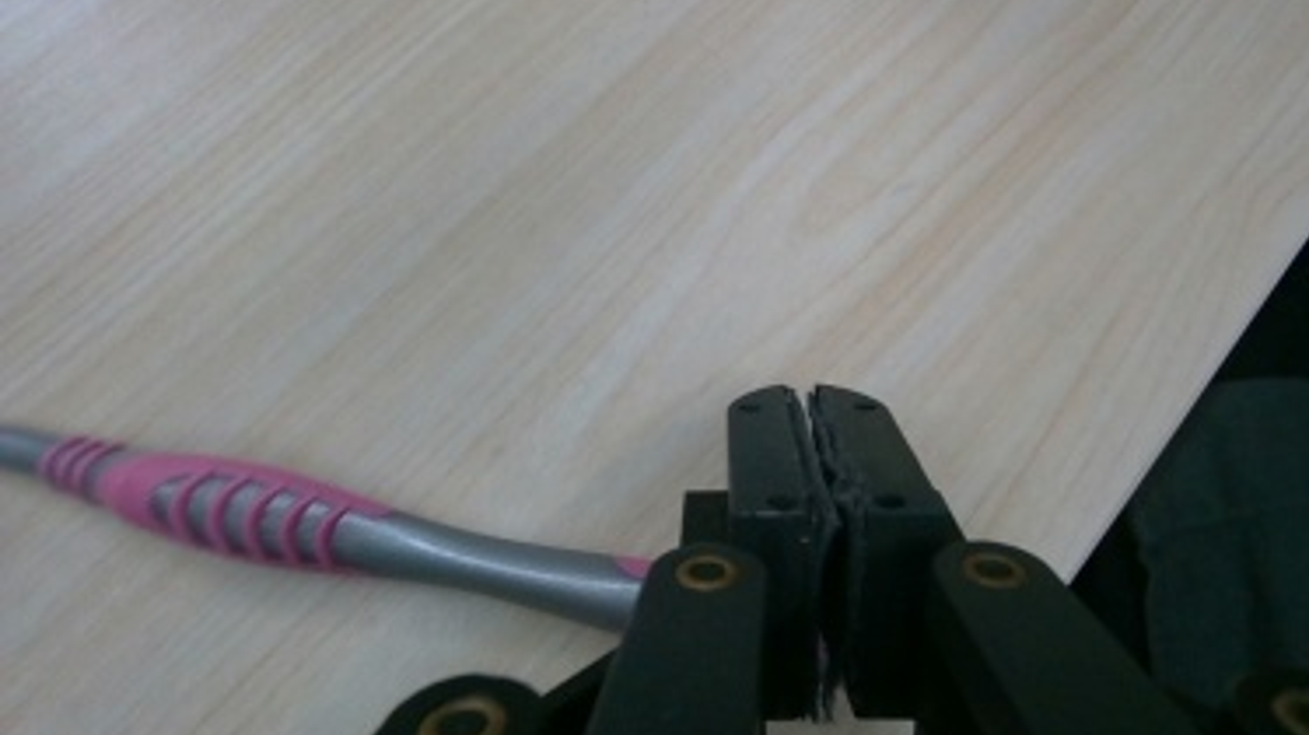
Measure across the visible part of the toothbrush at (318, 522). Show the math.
Actual size ≈ 1.2 cm
Opposite edges: (310, 568), (326, 485)
Size in pixels = √((326 - 310)² + (568 - 485)²) = 85 px
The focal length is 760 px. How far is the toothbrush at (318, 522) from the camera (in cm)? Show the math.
Distance from the camera = focal length × actual size / size in pixels = 760 × 1.2 / 85 = 10.7 cm
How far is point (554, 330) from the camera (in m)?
0.121
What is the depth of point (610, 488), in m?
0.114
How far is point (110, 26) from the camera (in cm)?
13.3
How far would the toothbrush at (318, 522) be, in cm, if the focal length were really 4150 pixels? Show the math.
Distance from the camera = focal length × actual size / size in pixels = 4150 × 1.2 / 85 = 58.6 cm
